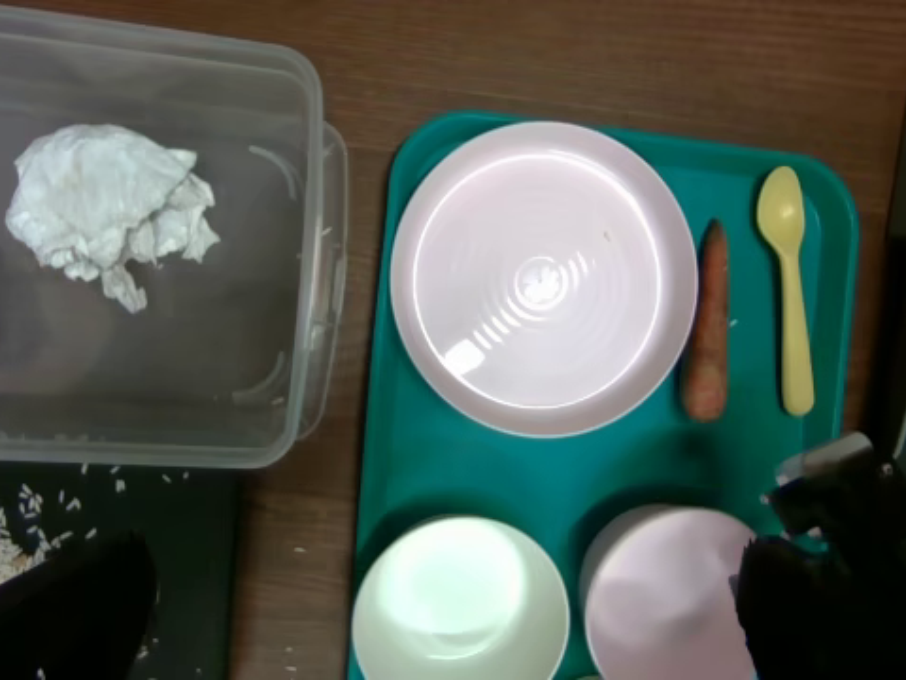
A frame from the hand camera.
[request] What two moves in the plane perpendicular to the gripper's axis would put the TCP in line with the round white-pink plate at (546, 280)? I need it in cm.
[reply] right by 6.0 cm, down by 6.0 cm
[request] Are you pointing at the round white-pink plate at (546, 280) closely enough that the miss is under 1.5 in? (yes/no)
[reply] no
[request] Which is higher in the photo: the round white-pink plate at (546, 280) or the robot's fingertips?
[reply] the round white-pink plate at (546, 280)
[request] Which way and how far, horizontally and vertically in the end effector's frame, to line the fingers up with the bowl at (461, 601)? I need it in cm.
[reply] right by 0.8 cm, down by 23.5 cm
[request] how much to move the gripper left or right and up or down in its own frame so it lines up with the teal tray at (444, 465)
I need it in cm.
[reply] left by 0.2 cm, down by 16.3 cm
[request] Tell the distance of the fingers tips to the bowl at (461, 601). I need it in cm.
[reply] approx. 30.6 cm
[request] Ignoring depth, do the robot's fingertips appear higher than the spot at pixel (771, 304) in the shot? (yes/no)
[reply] no
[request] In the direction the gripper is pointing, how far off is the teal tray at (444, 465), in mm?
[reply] approx. 236 mm
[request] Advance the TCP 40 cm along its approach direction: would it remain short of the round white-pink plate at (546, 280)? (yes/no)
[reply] no
